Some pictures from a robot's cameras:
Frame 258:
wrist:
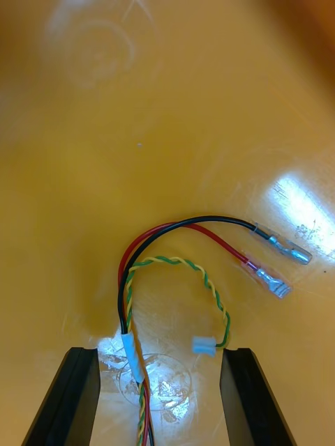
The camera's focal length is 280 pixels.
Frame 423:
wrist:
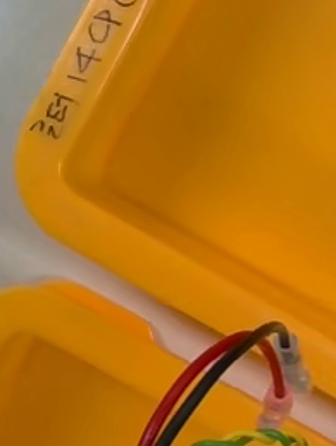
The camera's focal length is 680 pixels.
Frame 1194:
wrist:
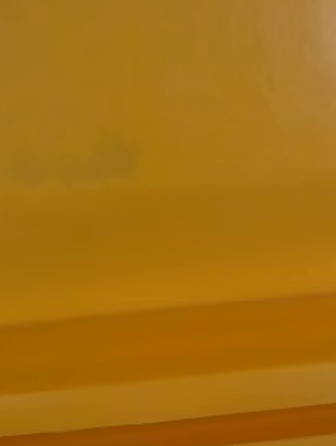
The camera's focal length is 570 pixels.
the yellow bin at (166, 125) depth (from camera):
9 inches.
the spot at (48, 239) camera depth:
9 inches.
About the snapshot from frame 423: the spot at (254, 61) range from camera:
10 inches.
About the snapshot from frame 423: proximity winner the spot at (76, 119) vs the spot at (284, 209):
The spot at (76, 119).
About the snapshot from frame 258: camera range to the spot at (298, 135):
4 inches.
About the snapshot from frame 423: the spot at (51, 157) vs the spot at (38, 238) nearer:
The spot at (51, 157).
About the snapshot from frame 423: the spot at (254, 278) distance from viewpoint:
10 inches.
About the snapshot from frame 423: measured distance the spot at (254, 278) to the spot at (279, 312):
2 inches.
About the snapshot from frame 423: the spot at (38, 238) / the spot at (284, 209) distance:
4 inches.
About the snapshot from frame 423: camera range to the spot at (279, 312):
8 inches.
